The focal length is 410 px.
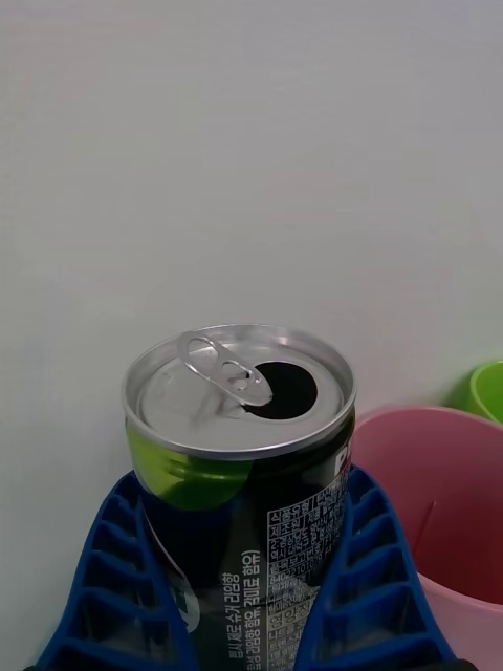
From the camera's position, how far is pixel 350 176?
0.224m

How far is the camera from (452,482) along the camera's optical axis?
1.193 feet

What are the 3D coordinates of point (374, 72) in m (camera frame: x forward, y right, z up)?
(0.206, 0.063, 0.134)

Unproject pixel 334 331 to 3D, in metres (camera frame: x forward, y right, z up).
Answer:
(0.270, 0.055, 0.004)

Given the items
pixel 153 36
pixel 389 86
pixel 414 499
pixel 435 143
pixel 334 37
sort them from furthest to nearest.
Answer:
1. pixel 414 499
2. pixel 435 143
3. pixel 389 86
4. pixel 334 37
5. pixel 153 36

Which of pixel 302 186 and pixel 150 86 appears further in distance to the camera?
pixel 302 186

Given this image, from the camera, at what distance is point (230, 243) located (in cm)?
20.2

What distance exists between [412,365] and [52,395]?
270 millimetres

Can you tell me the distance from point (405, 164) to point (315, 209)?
0.223ft

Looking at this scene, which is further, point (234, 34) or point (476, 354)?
point (476, 354)

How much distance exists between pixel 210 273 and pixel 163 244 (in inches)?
1.11

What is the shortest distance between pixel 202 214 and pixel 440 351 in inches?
10.17

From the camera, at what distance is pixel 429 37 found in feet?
0.702

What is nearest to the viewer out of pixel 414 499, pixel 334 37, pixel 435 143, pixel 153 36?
pixel 153 36

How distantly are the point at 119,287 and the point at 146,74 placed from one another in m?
0.084

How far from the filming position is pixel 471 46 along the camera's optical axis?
23.1 centimetres

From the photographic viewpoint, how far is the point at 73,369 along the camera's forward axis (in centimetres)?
18.7

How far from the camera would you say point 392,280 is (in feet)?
0.915

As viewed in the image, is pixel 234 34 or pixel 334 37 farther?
pixel 334 37

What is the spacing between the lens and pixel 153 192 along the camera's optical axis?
17.4 centimetres

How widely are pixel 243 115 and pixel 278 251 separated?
0.220ft

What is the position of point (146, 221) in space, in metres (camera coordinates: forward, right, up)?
(0.177, -0.045, 0.050)

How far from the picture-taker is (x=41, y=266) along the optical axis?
0.533 feet
